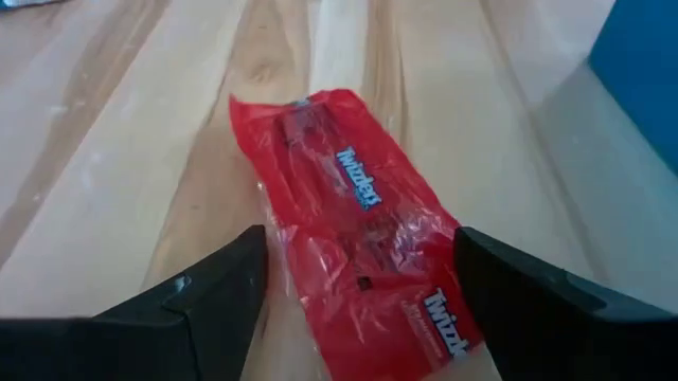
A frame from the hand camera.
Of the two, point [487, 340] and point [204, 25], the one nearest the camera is point [487, 340].
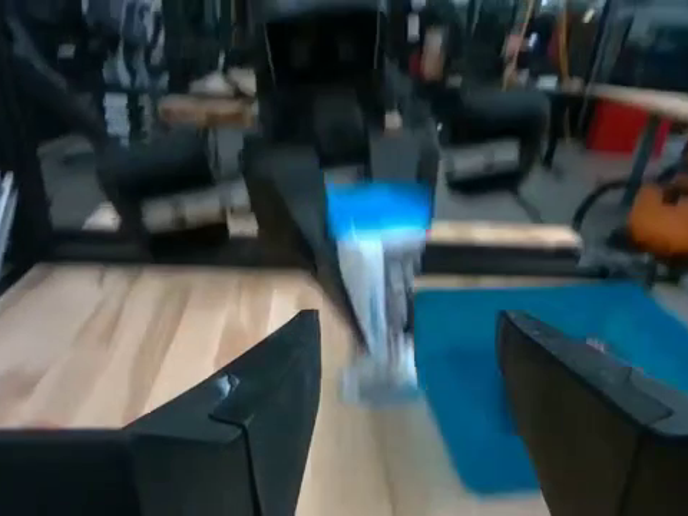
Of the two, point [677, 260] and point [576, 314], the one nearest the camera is point [576, 314].
